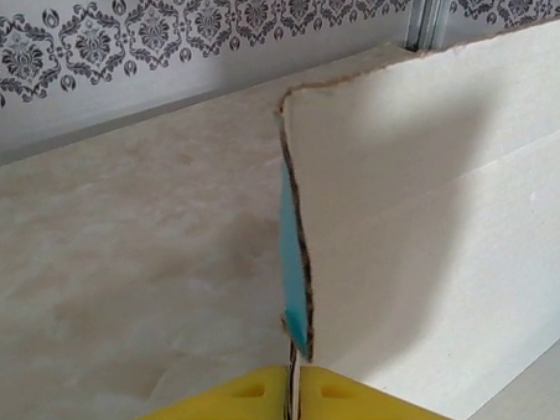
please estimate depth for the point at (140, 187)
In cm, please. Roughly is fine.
38 cm
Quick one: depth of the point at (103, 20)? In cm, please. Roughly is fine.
43 cm
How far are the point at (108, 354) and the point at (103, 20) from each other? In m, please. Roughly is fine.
0.30 m
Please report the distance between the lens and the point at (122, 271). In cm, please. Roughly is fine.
31 cm
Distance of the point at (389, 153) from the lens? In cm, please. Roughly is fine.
8 cm
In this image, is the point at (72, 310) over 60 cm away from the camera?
no
